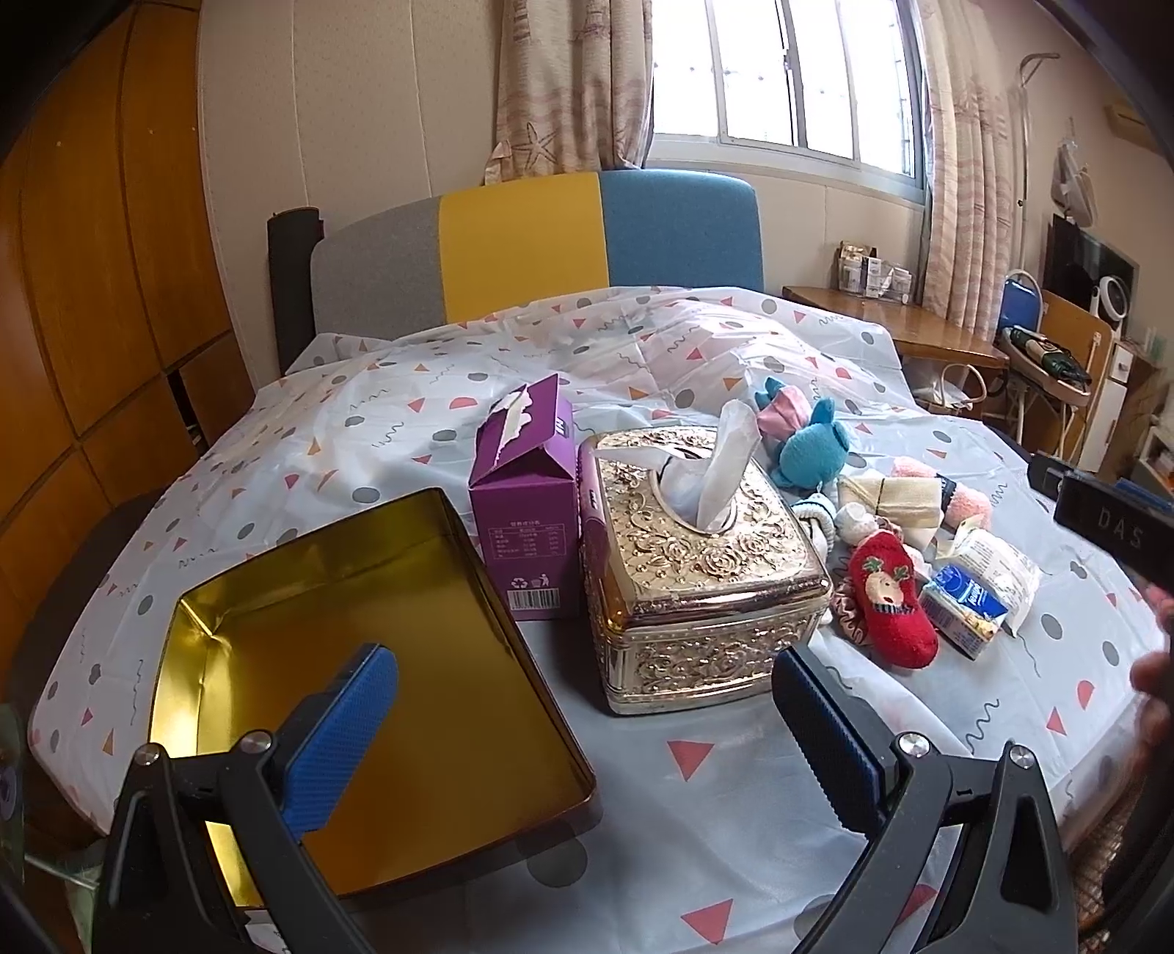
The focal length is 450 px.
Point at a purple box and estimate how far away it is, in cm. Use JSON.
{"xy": [523, 488], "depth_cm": 24.5}
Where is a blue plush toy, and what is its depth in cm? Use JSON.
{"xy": [813, 455], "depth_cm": 38.5}
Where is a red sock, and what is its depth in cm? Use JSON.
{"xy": [902, 634], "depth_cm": 23.9}
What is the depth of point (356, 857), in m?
0.174
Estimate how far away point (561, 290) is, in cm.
92.6
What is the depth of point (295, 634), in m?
0.306
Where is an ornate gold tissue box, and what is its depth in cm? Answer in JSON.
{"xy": [690, 610], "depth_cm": 19.6}
